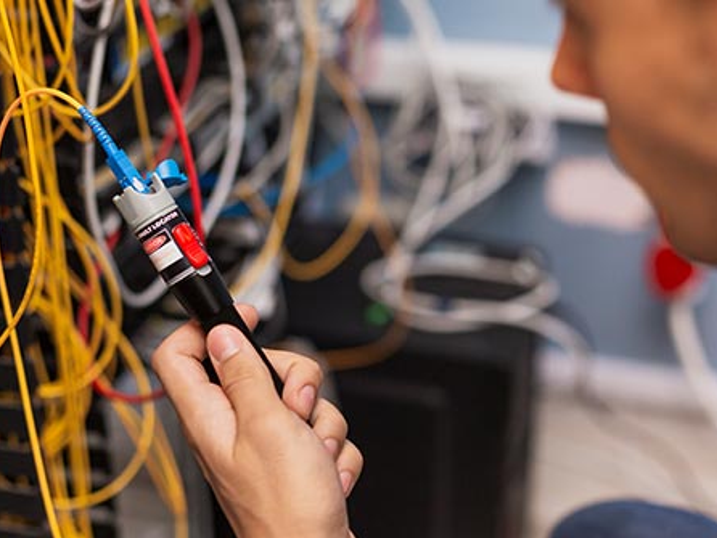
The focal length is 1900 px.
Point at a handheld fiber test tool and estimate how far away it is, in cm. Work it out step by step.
Position in the image: (172, 243)
Edge pixels: (86, 108), (278, 391)
Size in the image = √((278 − 86)² + (391 − 108)²) = 342 px
Physical size ≈ 17.6 cm
Depth = focal length × physical size / size in the image = 1900 × 17.6 / 342 = 97.8 cm
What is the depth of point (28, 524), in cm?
119.5
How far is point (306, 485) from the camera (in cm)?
95.8
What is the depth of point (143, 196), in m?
0.971
